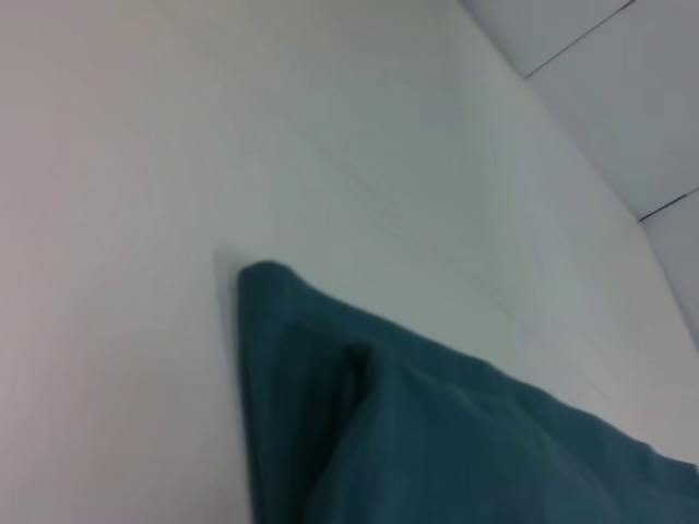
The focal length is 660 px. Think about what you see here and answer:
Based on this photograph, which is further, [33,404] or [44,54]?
[44,54]

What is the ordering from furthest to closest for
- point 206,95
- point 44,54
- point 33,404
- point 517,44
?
point 517,44 → point 206,95 → point 44,54 → point 33,404

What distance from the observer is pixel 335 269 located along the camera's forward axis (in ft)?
1.011

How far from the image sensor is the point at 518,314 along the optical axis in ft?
1.529

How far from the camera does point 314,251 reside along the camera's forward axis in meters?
0.302

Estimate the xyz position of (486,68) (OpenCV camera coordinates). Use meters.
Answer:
(0.172, -0.239, 0.803)

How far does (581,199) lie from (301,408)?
0.710 metres

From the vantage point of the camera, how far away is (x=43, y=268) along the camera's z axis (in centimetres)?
18.8

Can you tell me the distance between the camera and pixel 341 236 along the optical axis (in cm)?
32.7

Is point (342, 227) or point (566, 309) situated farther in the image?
point (566, 309)

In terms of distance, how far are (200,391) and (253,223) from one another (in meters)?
0.088

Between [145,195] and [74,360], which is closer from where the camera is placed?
[74,360]

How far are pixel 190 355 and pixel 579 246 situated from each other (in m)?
0.590

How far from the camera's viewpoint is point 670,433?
62.5 centimetres

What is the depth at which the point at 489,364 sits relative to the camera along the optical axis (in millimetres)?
382

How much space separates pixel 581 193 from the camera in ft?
2.859

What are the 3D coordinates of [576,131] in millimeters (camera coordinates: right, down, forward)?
(354, -206, 1018)

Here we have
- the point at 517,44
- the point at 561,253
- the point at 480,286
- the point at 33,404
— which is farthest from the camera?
the point at 517,44

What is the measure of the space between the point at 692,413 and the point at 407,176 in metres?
0.513

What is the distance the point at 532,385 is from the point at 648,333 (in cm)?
42.6

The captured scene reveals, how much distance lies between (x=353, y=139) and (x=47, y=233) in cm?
23.2

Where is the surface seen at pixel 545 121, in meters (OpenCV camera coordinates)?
(0.279, -0.200, 0.922)

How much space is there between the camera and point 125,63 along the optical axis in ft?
0.861
